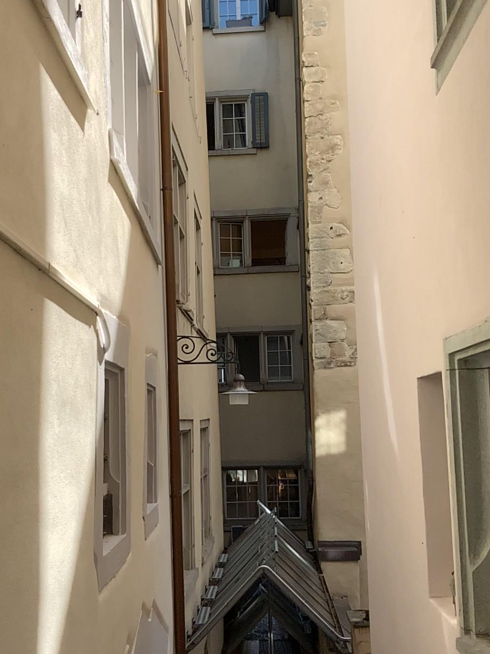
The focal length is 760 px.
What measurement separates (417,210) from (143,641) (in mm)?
2982

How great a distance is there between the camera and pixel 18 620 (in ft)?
7.48

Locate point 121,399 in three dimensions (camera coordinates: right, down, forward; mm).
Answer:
(-739, 434, 4532)

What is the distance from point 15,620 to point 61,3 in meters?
2.46

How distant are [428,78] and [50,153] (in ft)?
6.24

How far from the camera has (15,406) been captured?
7.51 feet

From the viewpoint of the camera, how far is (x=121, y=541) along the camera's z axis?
4178 millimetres

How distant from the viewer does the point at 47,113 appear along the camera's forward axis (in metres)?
2.83

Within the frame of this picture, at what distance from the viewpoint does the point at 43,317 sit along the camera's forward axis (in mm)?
2700

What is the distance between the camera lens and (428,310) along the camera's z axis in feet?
12.8

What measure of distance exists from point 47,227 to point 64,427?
0.80 m

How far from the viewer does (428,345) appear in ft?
12.8

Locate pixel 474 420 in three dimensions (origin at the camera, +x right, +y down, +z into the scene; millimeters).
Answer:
(955, 390, 3173)

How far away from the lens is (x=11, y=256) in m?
2.29

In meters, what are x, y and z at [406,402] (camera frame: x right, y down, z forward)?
(0.99, 0.47, 4.67)

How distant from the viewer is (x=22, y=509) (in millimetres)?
2350
